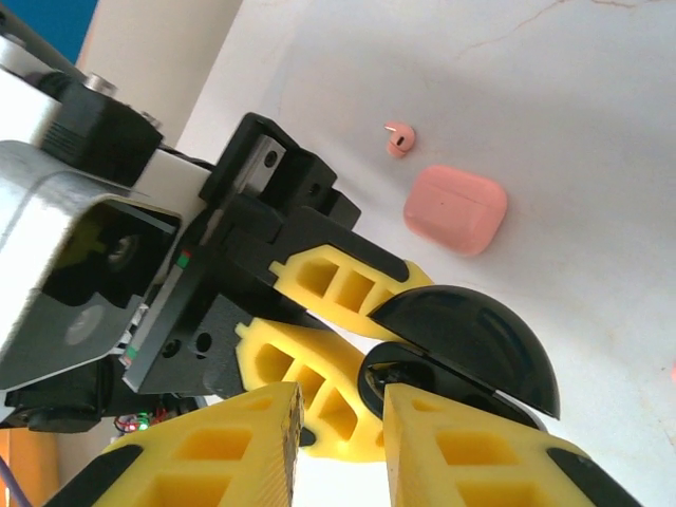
Does the gripper have to shift right to be in line with the loose earbud near [400, 138], which stays put?
a: No
b: Yes
=> b: Yes
In the camera frame, which vertical direction should the end effector take to reach the loose earbud near [400, 138]: down or up?
a: down
b: up
=> b: up
To line up with the closed case near [456, 209], should the gripper slide right or left?
a: right
b: left
=> a: right
Determine whether a 20 cm forward translation of the gripper moves the fingertips beyond the point level with the closed case near [456, 209].
a: No
b: Yes
=> b: Yes
